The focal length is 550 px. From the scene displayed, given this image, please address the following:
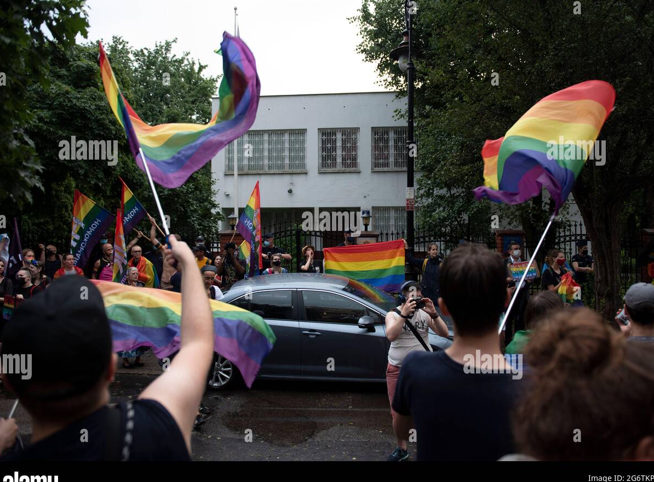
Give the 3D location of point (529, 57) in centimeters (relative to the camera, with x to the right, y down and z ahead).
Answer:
(405, -366, 1106)

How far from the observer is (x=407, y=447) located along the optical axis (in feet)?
19.4

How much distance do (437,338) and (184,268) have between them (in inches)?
224

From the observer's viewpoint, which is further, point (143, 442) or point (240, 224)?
point (240, 224)

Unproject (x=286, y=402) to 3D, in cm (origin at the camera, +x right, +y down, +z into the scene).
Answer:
(-55, 219, 752)

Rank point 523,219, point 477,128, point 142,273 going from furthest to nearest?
1. point 523,219
2. point 477,128
3. point 142,273

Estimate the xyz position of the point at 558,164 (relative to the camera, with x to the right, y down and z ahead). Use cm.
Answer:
(193, -64, 460)

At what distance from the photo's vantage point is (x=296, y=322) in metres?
7.81

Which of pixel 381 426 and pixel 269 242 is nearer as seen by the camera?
pixel 381 426

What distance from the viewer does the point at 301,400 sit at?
24.8ft

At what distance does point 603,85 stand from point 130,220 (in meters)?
6.09

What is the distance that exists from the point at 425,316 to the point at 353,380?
2570 millimetres

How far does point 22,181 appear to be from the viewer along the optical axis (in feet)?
11.9

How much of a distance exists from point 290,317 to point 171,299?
4.03m

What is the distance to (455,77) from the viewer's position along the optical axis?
569 inches

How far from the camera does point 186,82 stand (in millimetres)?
37394

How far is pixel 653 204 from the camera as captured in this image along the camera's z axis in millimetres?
16578

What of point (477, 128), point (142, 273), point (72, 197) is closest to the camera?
point (142, 273)

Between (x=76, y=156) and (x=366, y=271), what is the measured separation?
8734mm

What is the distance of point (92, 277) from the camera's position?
12823mm

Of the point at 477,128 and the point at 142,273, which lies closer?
the point at 142,273

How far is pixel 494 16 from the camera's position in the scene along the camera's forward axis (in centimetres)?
1181

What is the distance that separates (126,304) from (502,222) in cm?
1841
